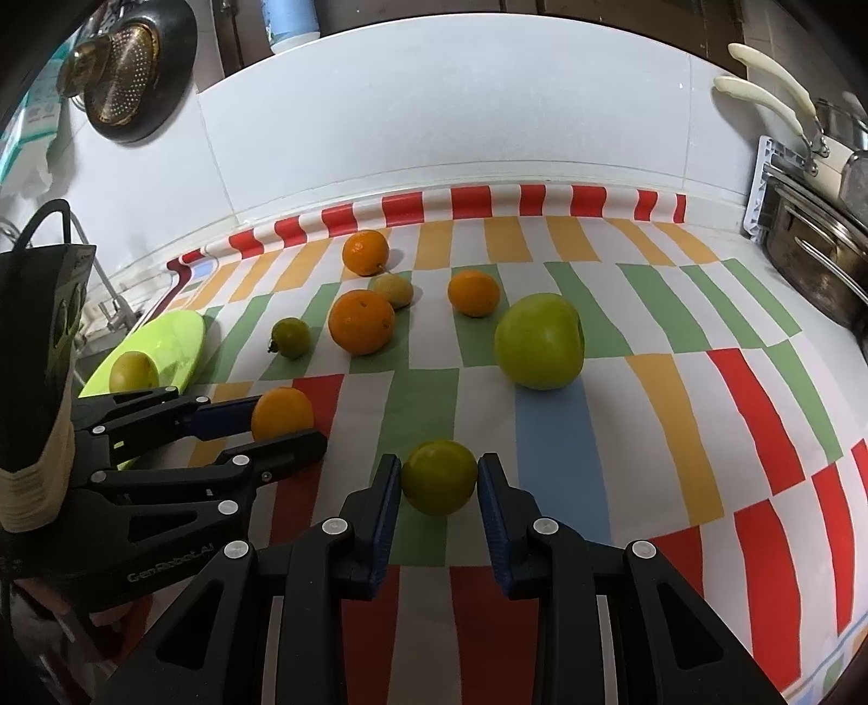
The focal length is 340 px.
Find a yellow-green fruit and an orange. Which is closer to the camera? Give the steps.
Yellow-green fruit: pixel (438, 475), depth ≈ 11.2 cm
Orange: pixel (359, 316), depth ≈ 19.0 cm
Compare the depths: 11.2 < 19.0
Closer: yellow-green fruit
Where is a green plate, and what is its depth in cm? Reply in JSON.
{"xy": [173, 339], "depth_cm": 24.9}
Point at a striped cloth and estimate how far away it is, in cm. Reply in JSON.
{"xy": [706, 434], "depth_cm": 13.7}
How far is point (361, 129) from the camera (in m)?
0.285
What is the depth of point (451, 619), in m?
0.103
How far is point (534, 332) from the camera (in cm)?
14.9
